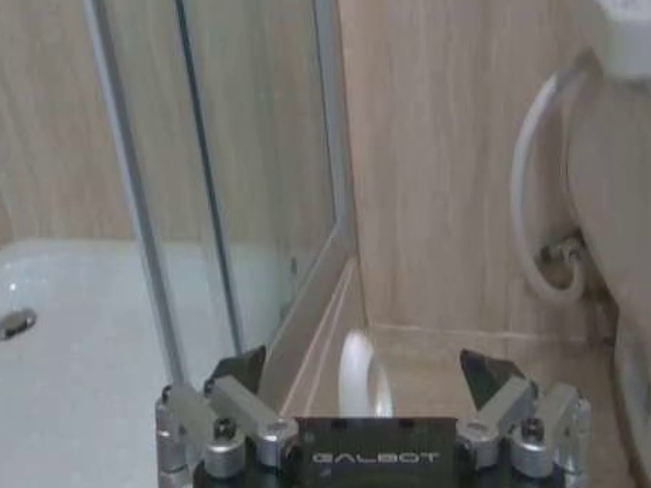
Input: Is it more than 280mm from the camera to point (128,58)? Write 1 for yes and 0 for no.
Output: 1
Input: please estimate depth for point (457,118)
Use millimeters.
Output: about 702mm
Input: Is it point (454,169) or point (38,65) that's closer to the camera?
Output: point (454,169)
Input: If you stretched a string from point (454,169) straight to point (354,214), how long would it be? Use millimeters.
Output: about 183mm
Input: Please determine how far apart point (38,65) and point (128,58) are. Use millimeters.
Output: about 718mm
